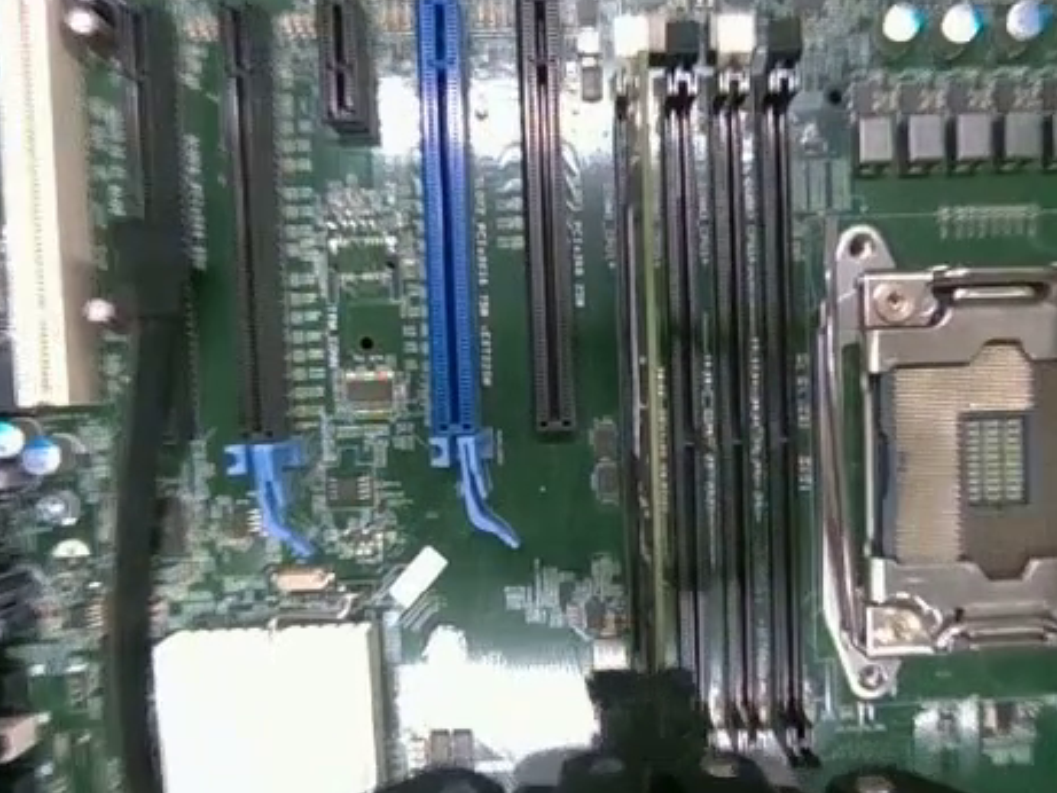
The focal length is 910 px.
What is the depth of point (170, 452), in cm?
19.4
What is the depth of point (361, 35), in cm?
19.1
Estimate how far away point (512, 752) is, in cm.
19.8
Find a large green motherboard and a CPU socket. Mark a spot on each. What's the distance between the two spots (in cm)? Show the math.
Large green motherboard: pixel (895, 131), depth ≈ 19.3 cm
CPU socket: pixel (993, 397), depth ≈ 19.5 cm
Difference across the image ≈ 6.1 cm
Depth difference = 19.5 - 19.3 = 0.2 cm
Straight-line distance = sqrt(difference across the image^2 + depth difference^2) = sqrt(6.1^2 + 0.2^2) = 6.1 cm
